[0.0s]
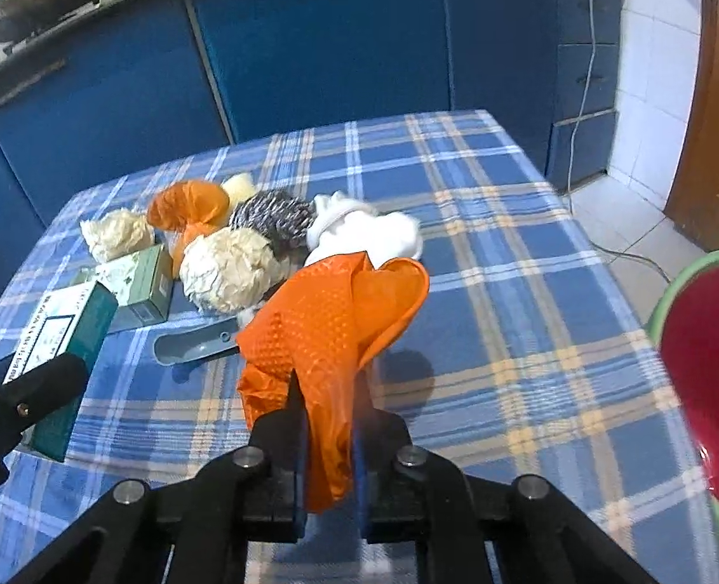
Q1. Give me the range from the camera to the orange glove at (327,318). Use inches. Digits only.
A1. 4.7

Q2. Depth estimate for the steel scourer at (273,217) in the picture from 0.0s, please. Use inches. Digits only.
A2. 9.5

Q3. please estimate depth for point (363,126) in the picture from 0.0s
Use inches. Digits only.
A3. 15.9

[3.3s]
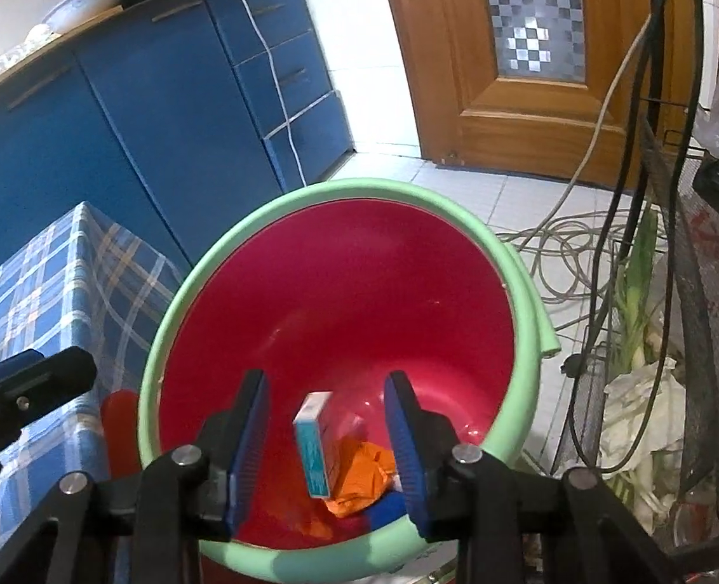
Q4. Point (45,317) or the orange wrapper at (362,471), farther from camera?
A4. orange wrapper at (362,471)

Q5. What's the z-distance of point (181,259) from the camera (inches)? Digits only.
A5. 36.8

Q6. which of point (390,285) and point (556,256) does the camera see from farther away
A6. point (556,256)

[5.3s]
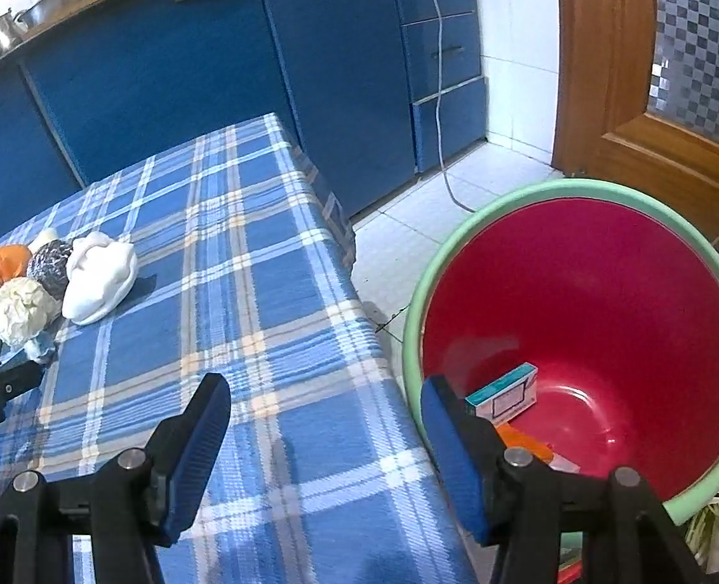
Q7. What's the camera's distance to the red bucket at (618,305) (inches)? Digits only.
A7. 11.9

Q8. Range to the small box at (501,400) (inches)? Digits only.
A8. 15.1

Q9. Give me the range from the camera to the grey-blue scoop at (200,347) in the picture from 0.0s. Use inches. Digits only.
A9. 8.5

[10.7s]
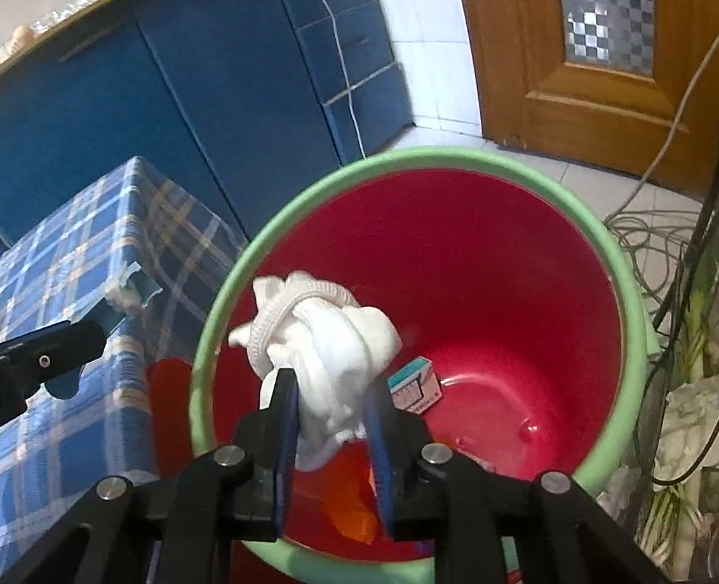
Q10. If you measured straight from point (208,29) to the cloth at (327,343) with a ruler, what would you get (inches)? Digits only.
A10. 34.4

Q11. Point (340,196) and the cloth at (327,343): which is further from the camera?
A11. point (340,196)

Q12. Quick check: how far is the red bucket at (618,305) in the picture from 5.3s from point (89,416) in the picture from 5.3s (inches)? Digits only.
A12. 16.4

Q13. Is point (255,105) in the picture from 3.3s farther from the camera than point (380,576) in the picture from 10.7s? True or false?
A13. True.

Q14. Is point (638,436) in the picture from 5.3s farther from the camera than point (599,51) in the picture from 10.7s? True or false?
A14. False.

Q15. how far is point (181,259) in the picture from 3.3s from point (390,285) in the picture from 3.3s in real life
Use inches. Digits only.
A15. 30.9

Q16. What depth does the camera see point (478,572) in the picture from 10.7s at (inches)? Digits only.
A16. 1.9

